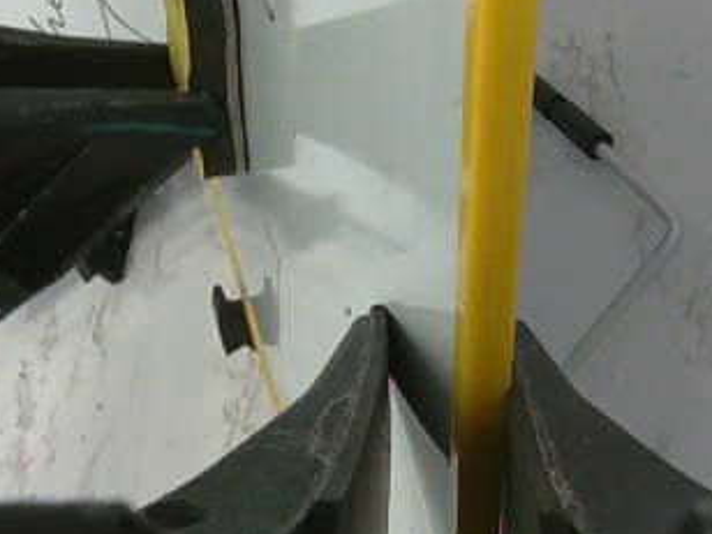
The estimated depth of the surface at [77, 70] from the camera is 29.7 cm.
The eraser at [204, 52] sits 28.1 cm from the camera.
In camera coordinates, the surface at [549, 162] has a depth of 31.5 cm.
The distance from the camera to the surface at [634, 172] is 28.1 cm.
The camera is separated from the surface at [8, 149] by 26.2 cm.
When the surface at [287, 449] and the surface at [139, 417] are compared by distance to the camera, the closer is the surface at [287, 449].
